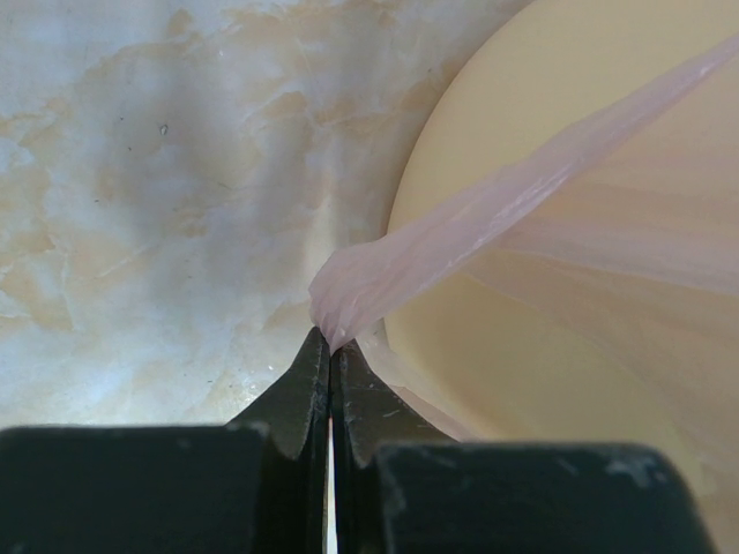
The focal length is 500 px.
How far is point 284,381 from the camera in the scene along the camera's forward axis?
0.100 m

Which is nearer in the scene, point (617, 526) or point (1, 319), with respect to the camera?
point (617, 526)

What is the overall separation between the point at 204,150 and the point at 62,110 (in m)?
0.036

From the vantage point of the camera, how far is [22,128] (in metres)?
0.107

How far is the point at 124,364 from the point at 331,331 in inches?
2.53

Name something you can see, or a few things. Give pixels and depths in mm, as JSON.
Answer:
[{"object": "bin", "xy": [480, 139], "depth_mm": 149}]

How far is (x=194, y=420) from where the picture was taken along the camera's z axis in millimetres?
168

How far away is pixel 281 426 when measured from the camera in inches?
3.05

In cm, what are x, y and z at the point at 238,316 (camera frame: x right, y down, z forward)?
(-4.4, 1.3, 16.3)

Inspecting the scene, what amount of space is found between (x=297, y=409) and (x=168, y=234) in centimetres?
7.7

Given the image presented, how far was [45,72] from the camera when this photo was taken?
0.348 ft

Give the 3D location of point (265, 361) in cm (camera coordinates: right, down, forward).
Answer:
(-3.8, 3.0, 17.6)

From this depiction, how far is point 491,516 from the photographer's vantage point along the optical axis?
0.031 metres

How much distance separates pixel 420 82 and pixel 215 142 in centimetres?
7.5

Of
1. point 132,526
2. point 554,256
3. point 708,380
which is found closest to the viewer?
point 132,526

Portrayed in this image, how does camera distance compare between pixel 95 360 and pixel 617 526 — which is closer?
pixel 617 526

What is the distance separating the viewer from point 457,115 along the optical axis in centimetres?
16.5

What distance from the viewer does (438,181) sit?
16.5 cm
